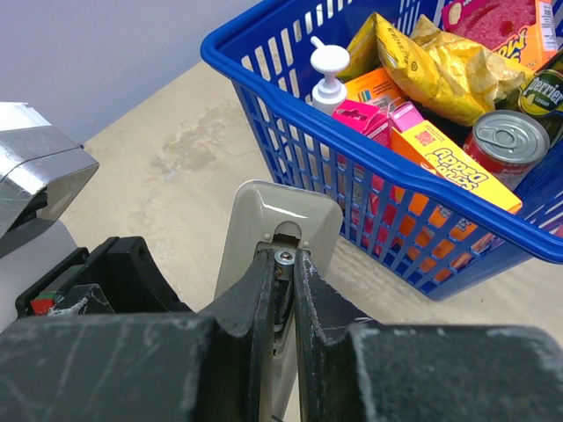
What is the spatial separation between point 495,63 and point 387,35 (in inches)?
5.36

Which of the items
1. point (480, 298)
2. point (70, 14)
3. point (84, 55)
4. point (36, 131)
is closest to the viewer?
point (36, 131)

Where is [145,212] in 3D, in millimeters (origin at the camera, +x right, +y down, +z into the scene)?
(-182, -5, 440)

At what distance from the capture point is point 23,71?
44.0 centimetres

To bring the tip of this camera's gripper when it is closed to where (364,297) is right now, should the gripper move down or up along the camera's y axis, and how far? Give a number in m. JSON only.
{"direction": "down", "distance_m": 0.067}

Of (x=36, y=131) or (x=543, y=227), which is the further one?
(x=543, y=227)

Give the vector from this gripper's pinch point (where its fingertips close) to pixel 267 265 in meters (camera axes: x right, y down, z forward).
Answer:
(-0.006, -0.001, -0.026)

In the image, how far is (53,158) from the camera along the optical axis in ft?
0.382

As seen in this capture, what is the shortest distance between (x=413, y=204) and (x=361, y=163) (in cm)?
7.0

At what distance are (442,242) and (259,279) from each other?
0.606 ft

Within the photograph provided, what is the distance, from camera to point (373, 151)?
0.202 meters

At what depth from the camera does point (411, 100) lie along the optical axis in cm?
39.2

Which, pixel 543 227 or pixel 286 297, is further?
pixel 543 227

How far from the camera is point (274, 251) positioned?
0.475 feet

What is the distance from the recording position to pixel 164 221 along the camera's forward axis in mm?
431

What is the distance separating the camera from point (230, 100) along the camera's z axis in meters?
0.531

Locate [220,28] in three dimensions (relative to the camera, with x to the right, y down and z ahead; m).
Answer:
(-0.053, -0.147, 0.269)

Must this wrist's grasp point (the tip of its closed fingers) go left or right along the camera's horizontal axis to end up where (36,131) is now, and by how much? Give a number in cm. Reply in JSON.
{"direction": "left", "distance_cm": 8.8}

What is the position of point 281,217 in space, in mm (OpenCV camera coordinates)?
(-3, 1, 152)

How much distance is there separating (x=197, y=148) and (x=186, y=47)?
8.80 inches

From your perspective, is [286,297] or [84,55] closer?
[286,297]

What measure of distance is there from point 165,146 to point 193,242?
16.7 cm

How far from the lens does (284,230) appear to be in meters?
0.152

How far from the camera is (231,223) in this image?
0.158 meters

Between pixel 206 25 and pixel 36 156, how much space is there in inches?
22.89

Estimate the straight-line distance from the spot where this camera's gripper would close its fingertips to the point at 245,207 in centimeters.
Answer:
2.9

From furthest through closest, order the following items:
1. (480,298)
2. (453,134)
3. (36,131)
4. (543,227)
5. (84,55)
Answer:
1. (84,55)
2. (453,134)
3. (480,298)
4. (543,227)
5. (36,131)
